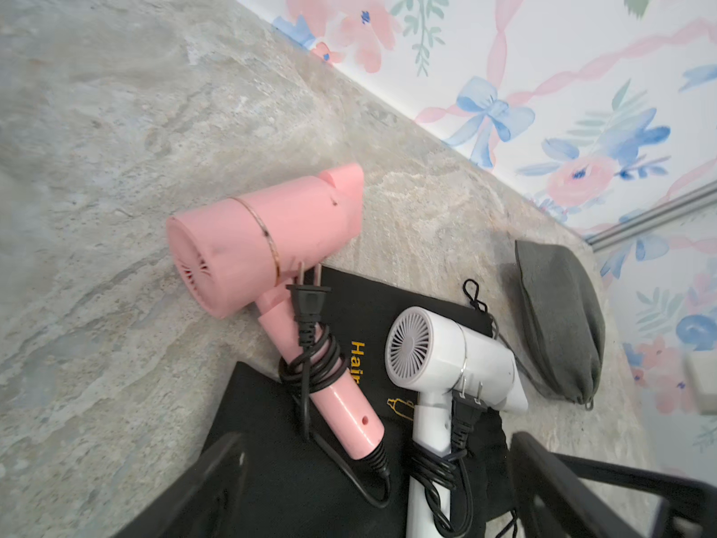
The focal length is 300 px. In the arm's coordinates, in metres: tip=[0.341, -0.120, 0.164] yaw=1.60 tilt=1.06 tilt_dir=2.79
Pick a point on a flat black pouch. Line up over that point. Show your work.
Flat black pouch: pixel (261, 466)
Going straight down, the gripper lands at: (259, 443)
Offset right in the picture ~ 0.005 m
Offset up in the picture ~ -0.013 m
Picture right, in the arm's axes = (cos(yaw), sin(yaw)) = (cos(1.60), sin(1.60)) = (-0.029, 1.000)
Picture up, in the arm's axes = (-sin(yaw), cos(yaw)) = (-1.000, -0.029)
Move = offset right * picture right + offset up * picture up = 0.005 * (-0.029, 1.000) + (-0.013) * (-1.000, -0.029) = (0.013, 0.005) m
Goal = tip + move = (0.341, -0.120) + (0.013, 0.005) = (0.354, -0.115) m
Length of the move = sqrt(0.013**2 + 0.005**2) = 0.014 m
Lined up before the move (within 0.02 m)? 0.014 < 0.02, so yes
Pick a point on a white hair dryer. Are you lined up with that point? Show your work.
White hair dryer: pixel (452, 358)
Going straight down, the gripper lands at: (259, 443)
Offset right in the picture ~ 0.131 m
Offset up in the picture ~ 0.058 m
Picture right, in the arm's axes = (cos(yaw), sin(yaw)) = (cos(1.60), sin(1.60)) = (-0.029, 1.000)
Picture up, in the arm's axes = (-sin(yaw), cos(yaw)) = (-1.000, -0.029)
Move = offset right * picture right + offset up * picture up = 0.131 * (-0.029, 1.000) + 0.058 * (-1.000, -0.029) = (-0.062, 0.129) m
Goal = tip + move = (0.341, -0.120) + (-0.062, 0.129) = (0.279, 0.009) m
Length of the move = sqrt((-0.062)**2 + 0.129**2) = 0.143 m
Lined up (within 0.02 m)? 0.143 >= 0.02, so no
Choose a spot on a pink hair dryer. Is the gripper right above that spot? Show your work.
Pink hair dryer: pixel (261, 238)
Going straight down, the gripper lands at: (259, 443)
Offset right in the picture ~ -0.033 m
Offset up in the picture ~ 0.106 m
Picture right, in the arm's axes = (cos(yaw), sin(yaw)) = (cos(1.60), sin(1.60)) = (-0.029, 1.000)
Picture up, in the arm's axes = (-sin(yaw), cos(yaw)) = (-1.000, -0.029)
Move = offset right * picture right + offset up * picture up = -0.033 * (-0.029, 1.000) + 0.106 * (-1.000, -0.029) = (-0.105, -0.036) m
Goal = tip + move = (0.341, -0.120) + (-0.105, -0.036) = (0.236, -0.156) m
Length of the move = sqrt((-0.105)**2 + (-0.036)**2) = 0.111 m
Lined up (within 0.02 m)? 0.111 >= 0.02, so no
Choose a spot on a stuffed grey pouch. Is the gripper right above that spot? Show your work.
Stuffed grey pouch: pixel (560, 317)
Going straight down, the gripper lands at: (259, 443)
Offset right in the picture ~ 0.369 m
Offset up in the picture ~ 0.143 m
Picture right, in the arm's axes = (cos(yaw), sin(yaw)) = (cos(1.60), sin(1.60)) = (-0.029, 1.000)
Picture up, in the arm's axes = (-sin(yaw), cos(yaw)) = (-1.000, -0.029)
Move = offset right * picture right + offset up * picture up = 0.369 * (-0.029, 1.000) + 0.143 * (-1.000, -0.029) = (-0.154, 0.365) m
Goal = tip + move = (0.341, -0.120) + (-0.154, 0.365) = (0.187, 0.245) m
Length of the move = sqrt((-0.154)**2 + 0.365**2) = 0.396 m
Lined up (within 0.02 m)? 0.396 >= 0.02, so no
